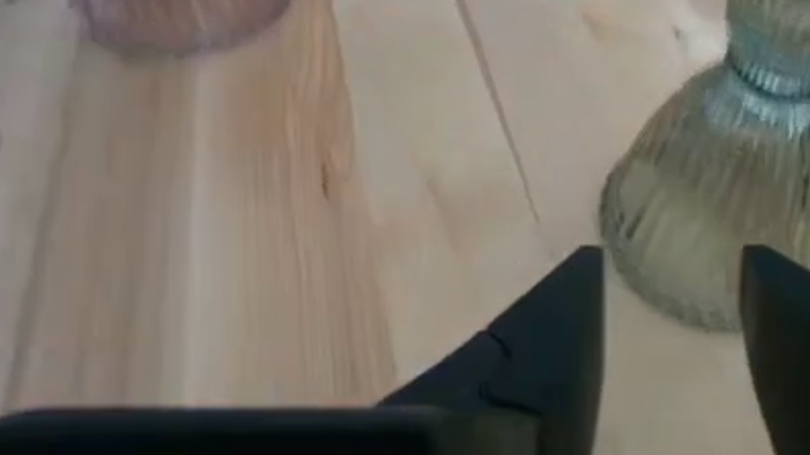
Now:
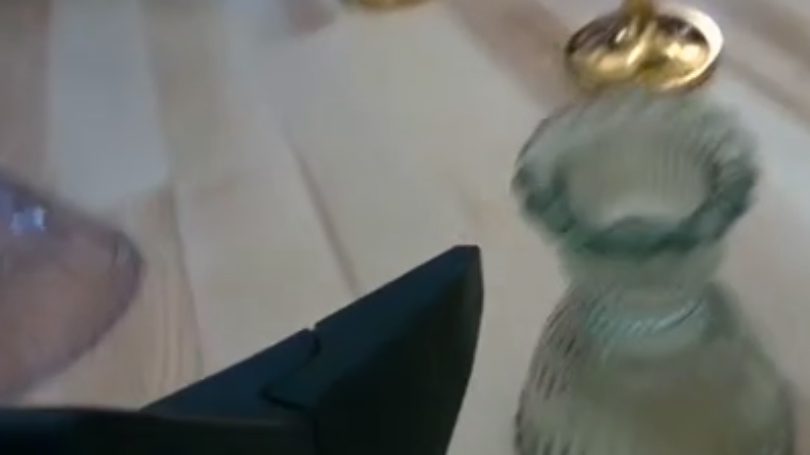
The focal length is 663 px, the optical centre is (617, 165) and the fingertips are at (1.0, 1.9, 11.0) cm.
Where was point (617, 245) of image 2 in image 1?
out of view
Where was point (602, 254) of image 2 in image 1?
out of view
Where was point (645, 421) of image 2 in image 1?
[726, 196]
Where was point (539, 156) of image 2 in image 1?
out of view
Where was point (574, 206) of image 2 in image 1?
out of view
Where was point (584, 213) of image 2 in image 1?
out of view
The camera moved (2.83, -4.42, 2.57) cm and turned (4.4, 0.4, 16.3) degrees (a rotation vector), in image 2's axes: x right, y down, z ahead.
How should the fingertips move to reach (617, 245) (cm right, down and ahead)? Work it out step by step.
Match in image 1: out of view, so can't triangulate
Depth ≈ 9.7 cm
Right of the camera = (x - centre x) * depth / focal length = (617 - 617) * 9.7 / 663 = 0.0 cm
Down from the camera = (y - centre y) * depth / focal length = (245 - 165) * 9.7 / 663 = 1.2 cm
From the fingertips = (right, down, depth) - fingertips = (0.0, 1.2, 9.7) - (1.0, 1.9, 11.0) = (-1.0, -0.7, -1.3) cm
Between the fingers? maybe
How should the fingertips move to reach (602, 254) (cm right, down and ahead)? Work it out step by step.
Match in image 1: out of view, so can't triangulate
Depth ≈ 9.8 cm
Right of the camera = (x - centre x) * depth / focal length = (602 - 617) * 9.8 / 663 = -0.2 cm
Down from the camera = (y - centre y) * depth / focal length = (254 - 165) * 9.8 / 663 = 1.3 cm
From the fingertips = (right, down, depth) - fingertips = (-0.2, 1.3, 9.8) - (1.0, 1.9, 11.0) = (-1.2, -0.6, -1.2) cm
Between the fingers? yes
